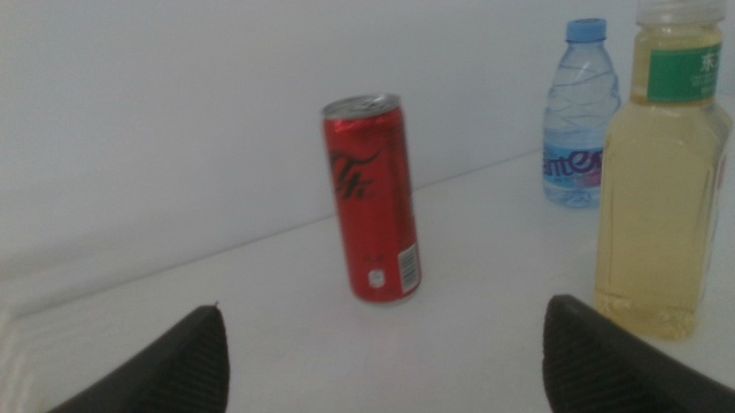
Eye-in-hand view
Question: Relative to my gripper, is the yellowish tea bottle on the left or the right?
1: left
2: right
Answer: 2

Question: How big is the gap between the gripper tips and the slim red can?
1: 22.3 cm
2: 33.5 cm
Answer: 1

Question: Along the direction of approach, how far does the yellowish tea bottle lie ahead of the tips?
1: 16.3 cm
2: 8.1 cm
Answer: 1

